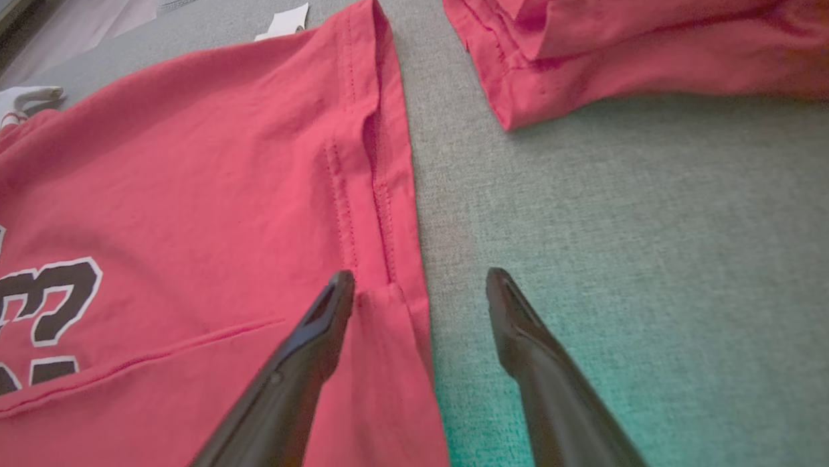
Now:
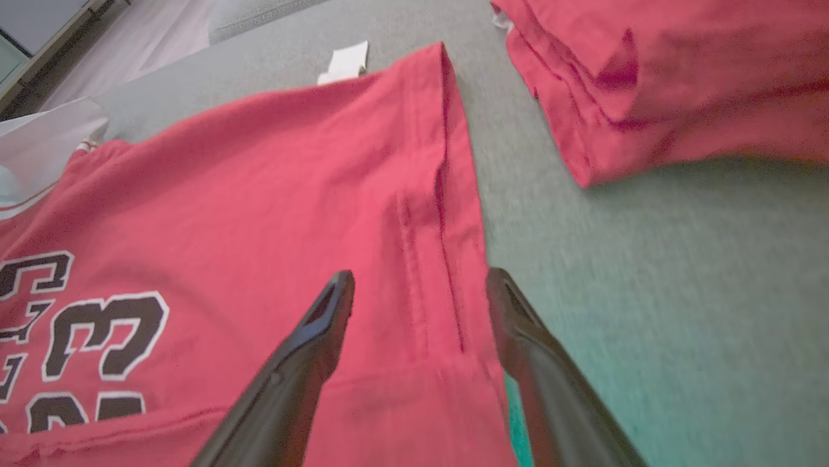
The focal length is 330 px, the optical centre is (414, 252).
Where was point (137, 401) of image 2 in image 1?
[70, 363]
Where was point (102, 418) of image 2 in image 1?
[35, 383]
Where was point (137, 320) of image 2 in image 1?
[70, 286]
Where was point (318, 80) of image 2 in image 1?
[253, 40]
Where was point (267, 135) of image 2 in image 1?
[201, 94]
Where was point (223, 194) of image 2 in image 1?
[156, 156]
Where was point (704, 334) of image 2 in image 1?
[617, 260]
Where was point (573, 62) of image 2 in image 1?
[500, 12]
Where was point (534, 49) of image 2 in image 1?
[468, 4]
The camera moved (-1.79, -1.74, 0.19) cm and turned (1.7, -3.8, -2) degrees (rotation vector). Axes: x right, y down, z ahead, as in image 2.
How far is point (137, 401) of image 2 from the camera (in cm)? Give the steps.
In image 1: (70, 363)
Lens distortion: too large to triangulate
Depth ≈ 13.5 cm
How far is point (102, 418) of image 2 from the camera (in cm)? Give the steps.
In image 1: (35, 383)
Lens distortion: too large to triangulate
Depth ≈ 13.7 cm
